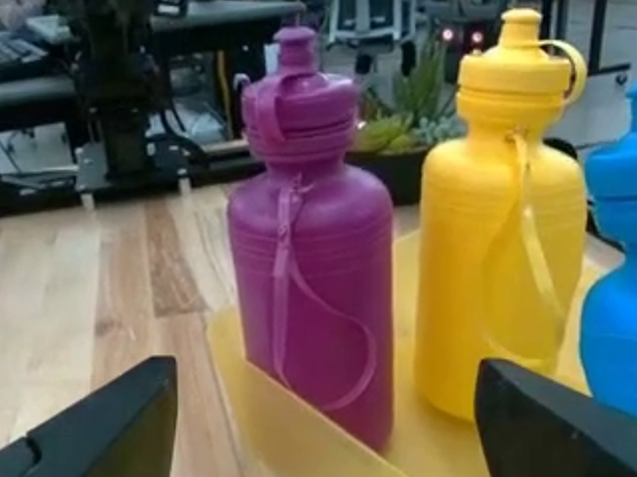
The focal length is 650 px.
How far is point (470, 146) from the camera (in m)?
0.296
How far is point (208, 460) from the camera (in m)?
0.339
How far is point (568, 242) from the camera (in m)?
0.290
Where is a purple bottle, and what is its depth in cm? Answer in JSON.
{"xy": [312, 212], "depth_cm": 25.9}
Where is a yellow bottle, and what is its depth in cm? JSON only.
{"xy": [502, 184], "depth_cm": 28.0}
